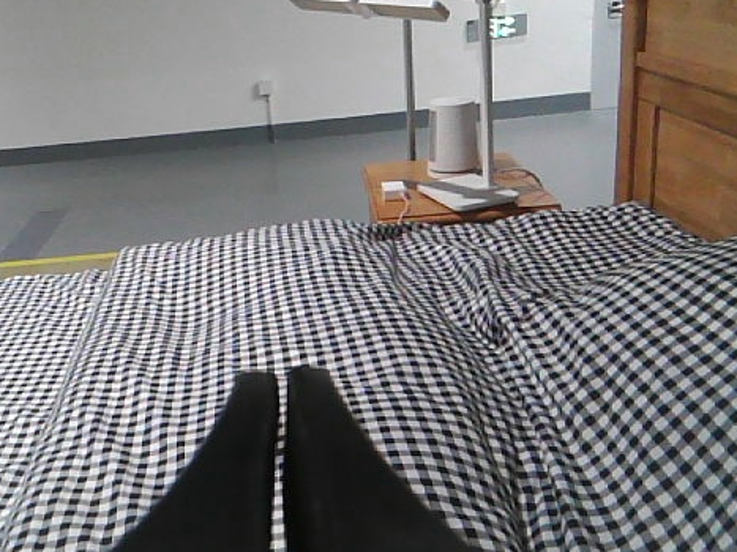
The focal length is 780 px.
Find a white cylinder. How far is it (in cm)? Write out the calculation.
Pixel: (453, 136)
Endpoints: (455, 100), (455, 172)
Span in pixels = 172 - 100 = 72 px
Physical span ~ 17.8 cm
Depth = focal length * physical span / span in pixels = 780 * 17.8 / 72 = 192.8 cm
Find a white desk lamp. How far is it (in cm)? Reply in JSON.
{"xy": [406, 7], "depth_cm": 136.8}
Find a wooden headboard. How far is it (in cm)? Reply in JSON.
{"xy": [706, 85], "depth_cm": 117.4}
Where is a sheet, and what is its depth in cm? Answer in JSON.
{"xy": [437, 336], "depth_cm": 100.3}
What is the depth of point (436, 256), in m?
1.366
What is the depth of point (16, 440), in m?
1.005
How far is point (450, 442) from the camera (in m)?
0.768
